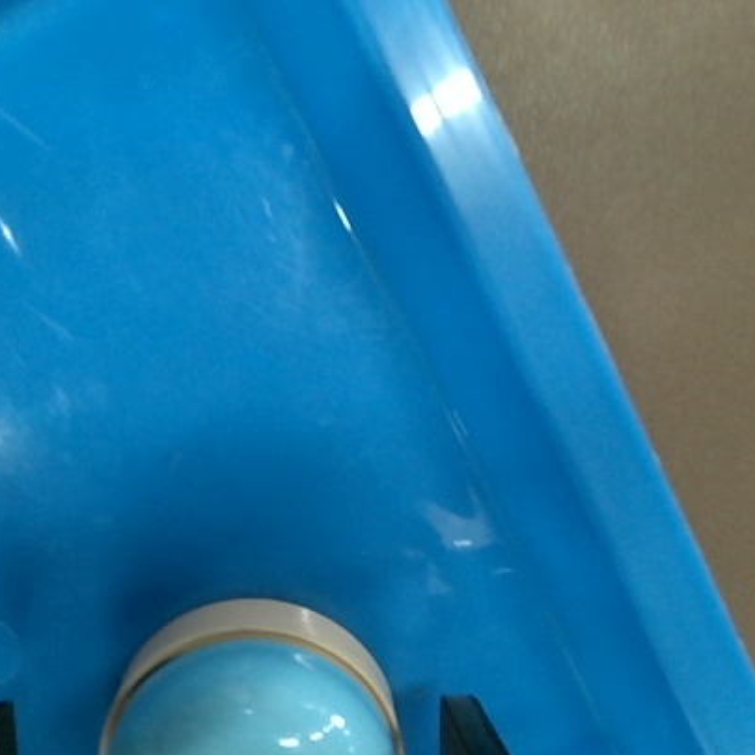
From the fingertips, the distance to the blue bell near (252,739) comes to 4 cm.
